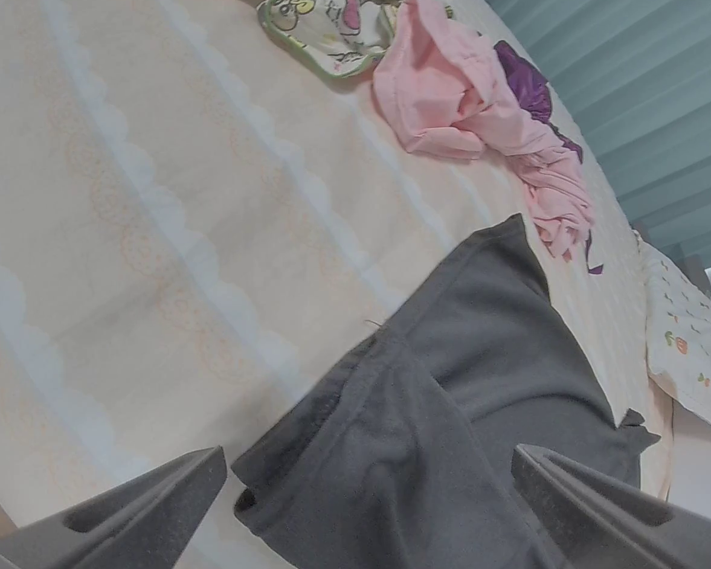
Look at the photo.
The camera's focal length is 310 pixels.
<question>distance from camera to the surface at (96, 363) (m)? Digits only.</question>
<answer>0.097</answer>
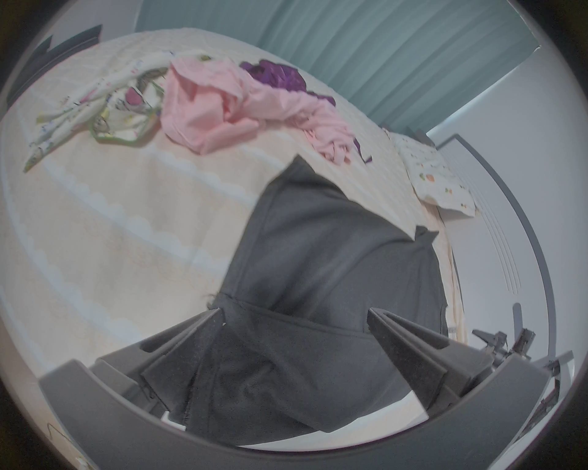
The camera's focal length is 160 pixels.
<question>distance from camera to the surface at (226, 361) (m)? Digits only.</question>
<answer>0.091</answer>
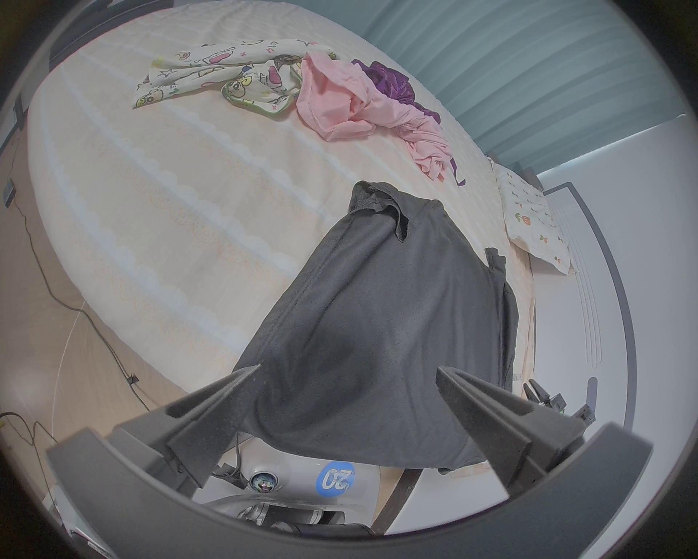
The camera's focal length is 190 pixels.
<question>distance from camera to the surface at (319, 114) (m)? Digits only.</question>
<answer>0.193</answer>
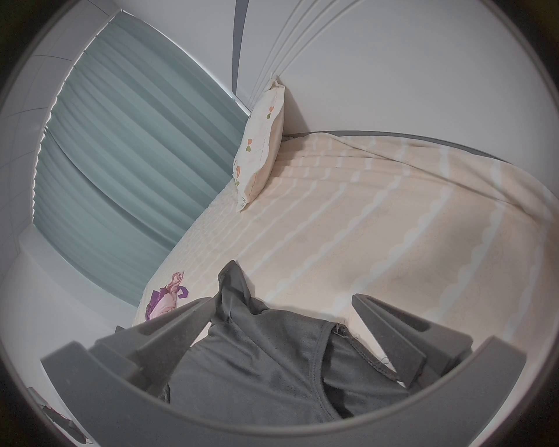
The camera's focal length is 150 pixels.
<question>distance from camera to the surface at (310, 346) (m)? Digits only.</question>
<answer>0.135</answer>
